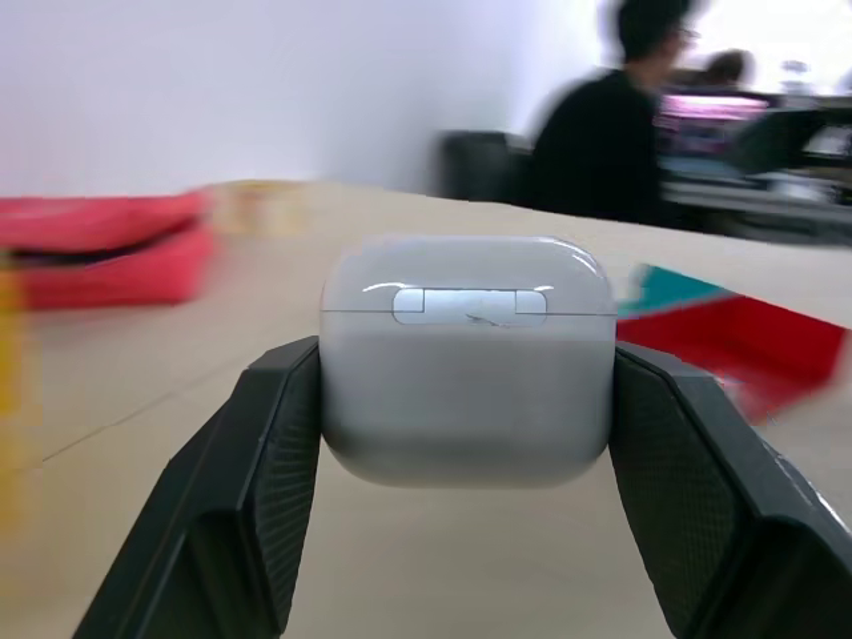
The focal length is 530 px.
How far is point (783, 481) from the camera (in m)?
0.060
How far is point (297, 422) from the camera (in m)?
0.079
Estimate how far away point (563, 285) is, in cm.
8.6
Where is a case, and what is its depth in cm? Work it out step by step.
Position in the image: (469, 346)
Edge pixels: (324, 362), (611, 362)
Size in the image = 611 - 324 = 287 px
Actual size: about 4.8 cm
Depth = focal length * actual size / size in the image = 530 * 4.8 / 287 = 8.9 cm
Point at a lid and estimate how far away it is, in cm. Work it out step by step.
Position in the image: (549, 276)
Edge pixels: (333, 272), (605, 277)
Size in the image = sqrt((605 - 333)^2 + (277 - 272)^2) = 272 px
Actual size: about 4.6 cm
Depth = focal length * actual size / size in the image = 530 * 4.6 / 272 = 9.0 cm
